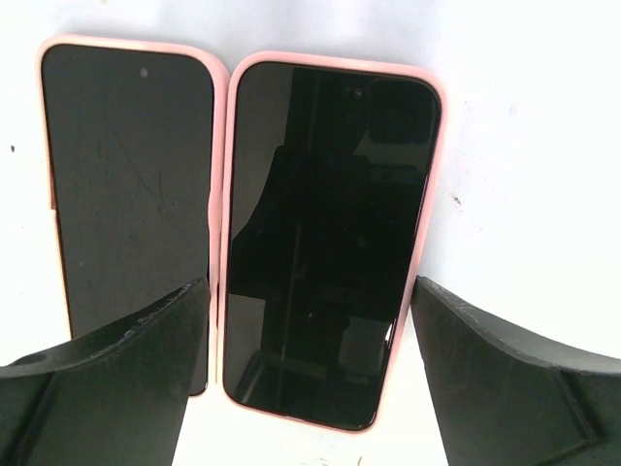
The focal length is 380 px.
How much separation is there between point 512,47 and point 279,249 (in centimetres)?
10.1

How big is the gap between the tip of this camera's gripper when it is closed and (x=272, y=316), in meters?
0.02

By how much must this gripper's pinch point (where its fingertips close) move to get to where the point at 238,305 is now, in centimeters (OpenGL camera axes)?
(-2.9, -1.0, -0.3)

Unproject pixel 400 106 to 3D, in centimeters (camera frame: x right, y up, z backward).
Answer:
(2.7, 4.1, -11.9)

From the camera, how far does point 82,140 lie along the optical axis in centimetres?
14.1

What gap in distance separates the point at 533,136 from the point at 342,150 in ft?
0.21

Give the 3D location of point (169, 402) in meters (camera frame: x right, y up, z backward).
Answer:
(-0.042, -0.048, -0.110)

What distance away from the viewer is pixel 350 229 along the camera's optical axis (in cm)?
13.5

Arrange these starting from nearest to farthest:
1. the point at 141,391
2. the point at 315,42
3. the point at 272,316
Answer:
the point at 141,391
the point at 315,42
the point at 272,316

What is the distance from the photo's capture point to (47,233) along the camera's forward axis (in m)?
0.16

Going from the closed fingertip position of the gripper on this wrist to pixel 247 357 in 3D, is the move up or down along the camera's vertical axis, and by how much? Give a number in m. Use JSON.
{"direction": "down", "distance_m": 0.034}

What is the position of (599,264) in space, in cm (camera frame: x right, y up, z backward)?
(10.2, -1.0, -13.4)

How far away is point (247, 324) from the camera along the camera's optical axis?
0.508 feet

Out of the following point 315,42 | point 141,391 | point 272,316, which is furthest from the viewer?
point 272,316

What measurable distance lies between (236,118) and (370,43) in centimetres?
5.0

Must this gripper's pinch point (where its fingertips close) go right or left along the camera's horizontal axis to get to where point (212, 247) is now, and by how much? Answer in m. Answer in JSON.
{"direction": "left", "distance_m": 0.037}

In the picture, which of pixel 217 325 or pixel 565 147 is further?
pixel 217 325

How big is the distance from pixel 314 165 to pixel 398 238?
38 millimetres

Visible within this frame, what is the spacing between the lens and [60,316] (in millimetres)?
178

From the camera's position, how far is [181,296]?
0.404 ft

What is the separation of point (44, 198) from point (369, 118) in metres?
0.14

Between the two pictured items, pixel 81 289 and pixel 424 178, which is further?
pixel 81 289

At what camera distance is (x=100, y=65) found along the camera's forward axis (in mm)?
131

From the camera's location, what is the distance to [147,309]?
0.366ft

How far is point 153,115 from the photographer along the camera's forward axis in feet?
0.44

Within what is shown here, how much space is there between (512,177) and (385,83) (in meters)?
0.06

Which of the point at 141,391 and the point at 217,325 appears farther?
the point at 217,325
